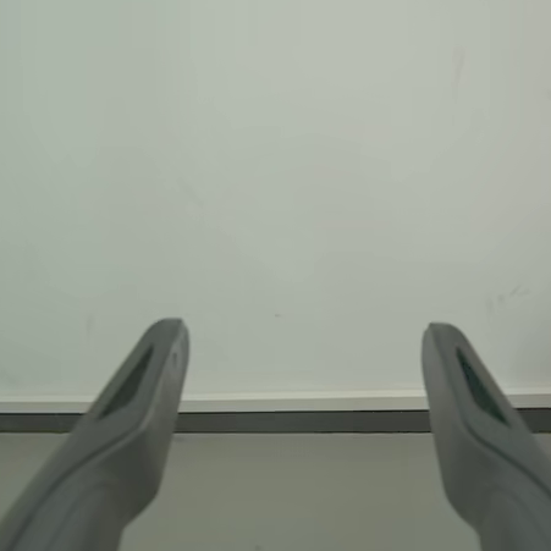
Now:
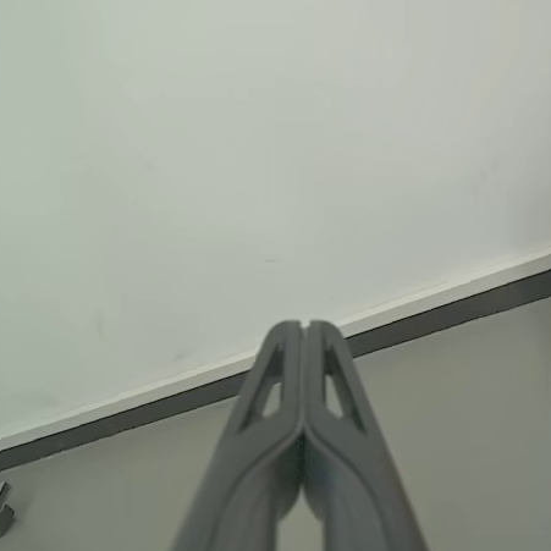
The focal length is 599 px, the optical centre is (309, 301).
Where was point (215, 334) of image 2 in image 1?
[200, 367]
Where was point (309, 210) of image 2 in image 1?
[331, 281]
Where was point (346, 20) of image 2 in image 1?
[424, 123]
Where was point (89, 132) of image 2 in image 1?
[151, 143]
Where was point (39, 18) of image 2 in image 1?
[143, 27]
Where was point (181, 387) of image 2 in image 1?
hidden
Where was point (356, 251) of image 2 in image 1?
[361, 332]
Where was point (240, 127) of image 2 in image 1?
[293, 185]
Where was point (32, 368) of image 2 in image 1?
[9, 342]
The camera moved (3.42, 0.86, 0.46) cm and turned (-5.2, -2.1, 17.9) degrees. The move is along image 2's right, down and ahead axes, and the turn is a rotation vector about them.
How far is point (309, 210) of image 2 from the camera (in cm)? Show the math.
In image 1: (331, 281)
Lens distortion: small
With the camera's turn undone = (331, 281) rotated by (5.2, 2.1, -17.9) degrees = (337, 218)
Parallax in x = 337 - 309 = 28 px
Pixels from centre = 337 - 309 = 28 px
Depth = (focal length * move right - pixels from centre * move ahead) / parallax = (599 * 3.42 - 28 * 0.46) / 28 = (2048.58 - 12.88) / 28 = 2035.7 / 28 = 72.7 cm
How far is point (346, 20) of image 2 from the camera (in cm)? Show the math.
In image 1: (424, 123)
Lens distortion: small
With the camera's turn undone = (424, 123) rotated by (5.2, 2.1, -17.9) degrees = (379, 30)
Parallax in x = 379 - 346 = 33 px
Pixels from centre = 379 - 309 = 70 px
Depth = (focal length * move right - pixels from centre * move ahead) / parallax = (599 * 3.42 - 70 * 0.46) / 33 = (2048.58 - 32.2) / 33 = 2016.38 / 33 = 61.1 cm
